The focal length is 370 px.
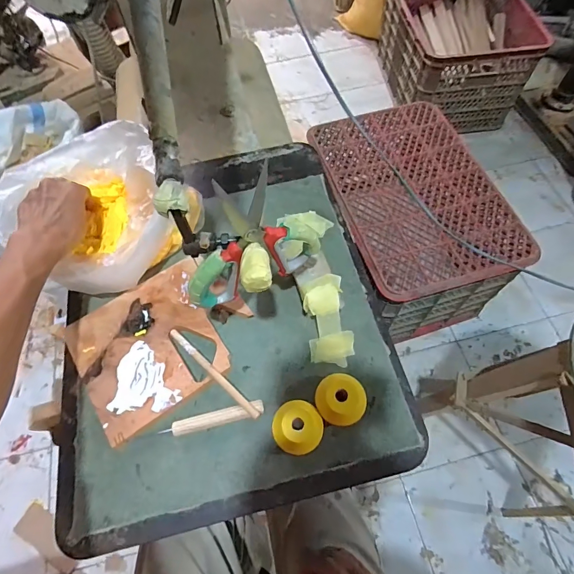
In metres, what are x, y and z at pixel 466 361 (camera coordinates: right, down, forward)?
(0.528, 0.217, 1.073)

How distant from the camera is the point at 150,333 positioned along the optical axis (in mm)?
408

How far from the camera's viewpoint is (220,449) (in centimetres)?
36.4

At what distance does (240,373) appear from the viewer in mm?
397

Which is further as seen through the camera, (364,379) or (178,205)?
(364,379)

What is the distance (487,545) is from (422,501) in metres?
0.159

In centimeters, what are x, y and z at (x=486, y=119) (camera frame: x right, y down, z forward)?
(79.8, -67.1, 146.2)

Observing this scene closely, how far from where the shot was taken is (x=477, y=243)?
870 mm

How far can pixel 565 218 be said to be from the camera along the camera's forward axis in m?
1.364

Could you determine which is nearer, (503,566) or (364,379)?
(364,379)

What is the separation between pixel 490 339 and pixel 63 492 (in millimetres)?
1103

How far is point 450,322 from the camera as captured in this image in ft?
3.525

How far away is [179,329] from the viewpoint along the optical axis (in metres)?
0.411

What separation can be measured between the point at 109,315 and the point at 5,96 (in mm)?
1048

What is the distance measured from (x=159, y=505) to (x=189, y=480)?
34 mm

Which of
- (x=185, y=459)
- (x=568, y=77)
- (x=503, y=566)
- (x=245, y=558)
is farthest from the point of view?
(x=568, y=77)

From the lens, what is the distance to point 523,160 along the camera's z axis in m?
1.464

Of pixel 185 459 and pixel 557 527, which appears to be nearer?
pixel 185 459

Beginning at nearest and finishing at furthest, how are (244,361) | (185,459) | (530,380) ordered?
(185,459)
(244,361)
(530,380)

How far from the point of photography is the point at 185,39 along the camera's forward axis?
725 millimetres

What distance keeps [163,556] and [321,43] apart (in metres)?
2.148

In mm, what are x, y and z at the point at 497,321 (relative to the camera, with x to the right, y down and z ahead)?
(634, 104, 1101)

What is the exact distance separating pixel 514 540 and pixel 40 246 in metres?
1.117
